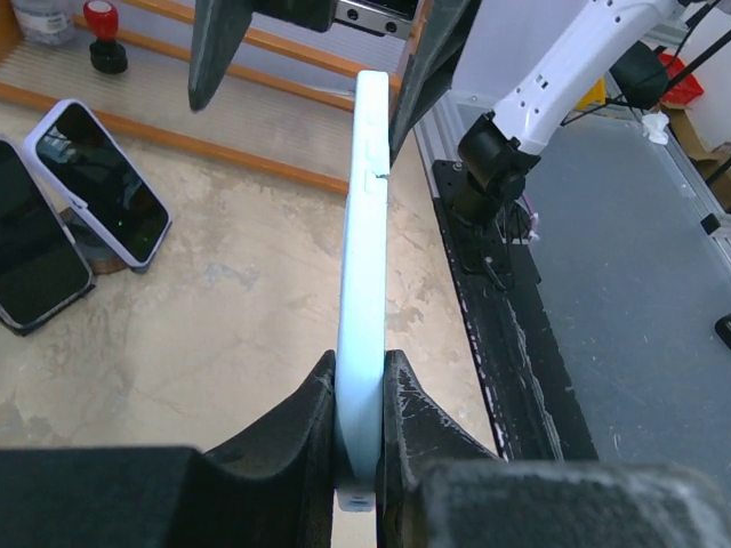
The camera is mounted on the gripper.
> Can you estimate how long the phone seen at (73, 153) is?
0.149 m
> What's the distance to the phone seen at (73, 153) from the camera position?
0.408 m
